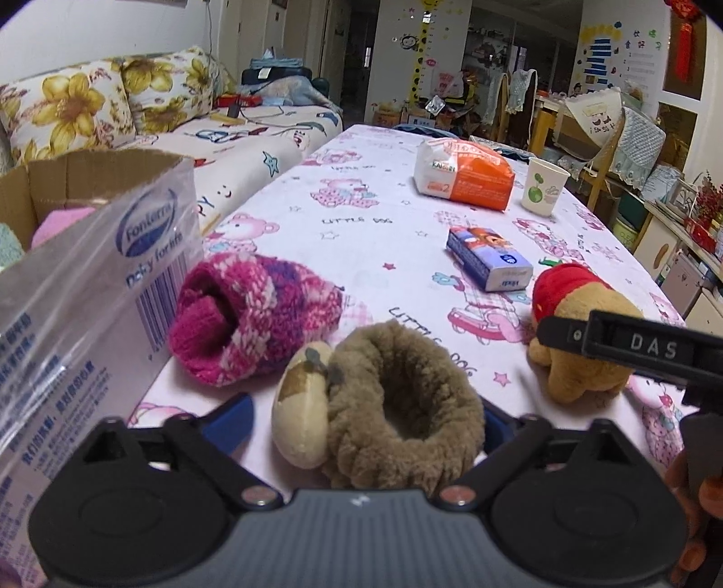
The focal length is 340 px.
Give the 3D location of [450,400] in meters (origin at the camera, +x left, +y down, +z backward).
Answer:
(-0.032, 0.029, -0.114)

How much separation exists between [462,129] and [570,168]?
6.876 ft

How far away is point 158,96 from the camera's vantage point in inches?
31.92

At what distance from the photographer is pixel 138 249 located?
113mm

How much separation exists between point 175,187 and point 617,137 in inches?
71.24

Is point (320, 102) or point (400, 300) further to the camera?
point (320, 102)

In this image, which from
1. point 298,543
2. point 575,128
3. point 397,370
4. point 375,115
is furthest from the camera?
point 375,115

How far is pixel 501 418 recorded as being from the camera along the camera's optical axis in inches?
4.06

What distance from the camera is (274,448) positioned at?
0.129 meters

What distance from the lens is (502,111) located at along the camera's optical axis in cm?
173.4

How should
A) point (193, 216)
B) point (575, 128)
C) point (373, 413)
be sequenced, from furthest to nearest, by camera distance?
1. point (575, 128)
2. point (193, 216)
3. point (373, 413)

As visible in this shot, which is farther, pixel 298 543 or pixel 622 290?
pixel 622 290

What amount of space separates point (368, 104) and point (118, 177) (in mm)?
3721

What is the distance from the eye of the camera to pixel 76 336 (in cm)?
8.6

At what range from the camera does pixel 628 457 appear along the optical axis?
0.062 metres

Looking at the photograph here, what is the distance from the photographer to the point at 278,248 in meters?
0.247

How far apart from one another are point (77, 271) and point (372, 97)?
3.806 meters

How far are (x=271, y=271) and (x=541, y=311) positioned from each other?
0.513ft

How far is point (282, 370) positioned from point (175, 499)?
10.5 centimetres

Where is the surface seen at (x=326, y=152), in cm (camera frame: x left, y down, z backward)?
(5.2, -26.5, -49.4)

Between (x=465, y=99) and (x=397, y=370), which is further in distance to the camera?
(x=465, y=99)

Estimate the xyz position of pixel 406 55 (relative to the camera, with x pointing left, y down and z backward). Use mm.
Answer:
(-488, -2716, -2696)

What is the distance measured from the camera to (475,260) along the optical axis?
0.789 feet
